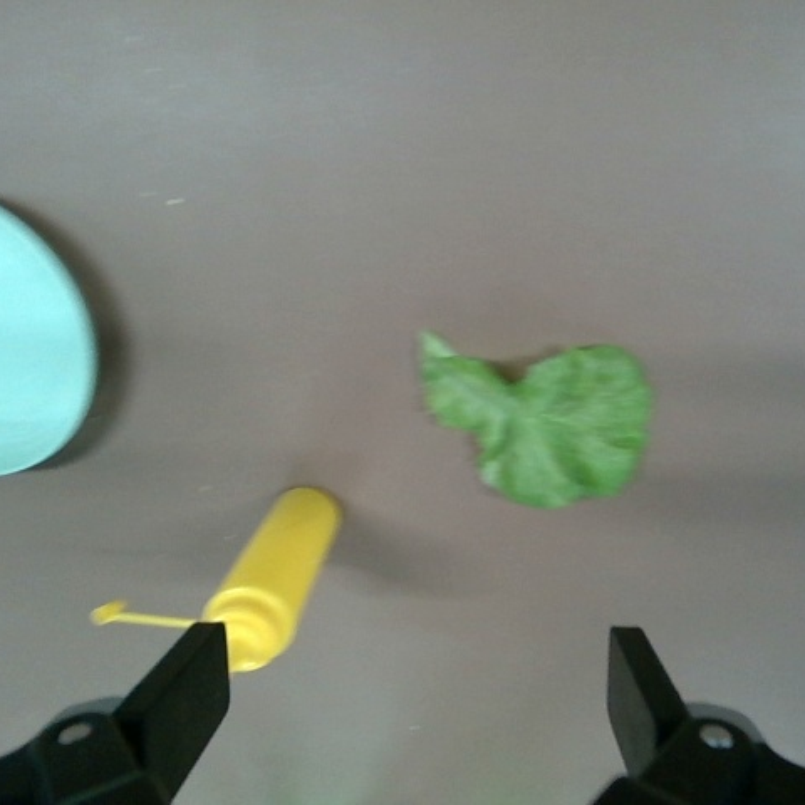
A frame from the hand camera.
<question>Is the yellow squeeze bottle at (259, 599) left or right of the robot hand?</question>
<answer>Easy: left.</answer>
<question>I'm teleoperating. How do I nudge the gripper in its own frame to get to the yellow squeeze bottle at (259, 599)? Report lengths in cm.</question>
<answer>Move the gripper 9.9 cm to the left, 6.5 cm down and 17.8 cm forward.</answer>
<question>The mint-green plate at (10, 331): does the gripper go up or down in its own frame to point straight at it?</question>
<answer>To aim directly at the mint-green plate at (10, 331), the end effector must shift, in its own frame, up.</answer>
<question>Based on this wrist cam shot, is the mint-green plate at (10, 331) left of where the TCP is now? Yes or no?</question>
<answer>yes</answer>
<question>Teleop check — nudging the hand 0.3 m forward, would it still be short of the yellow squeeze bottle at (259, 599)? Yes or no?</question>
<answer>no</answer>
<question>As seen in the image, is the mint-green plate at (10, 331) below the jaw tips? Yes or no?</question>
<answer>No.</answer>
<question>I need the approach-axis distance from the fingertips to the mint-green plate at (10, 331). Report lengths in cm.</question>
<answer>About 29.6 cm along the axis.</answer>
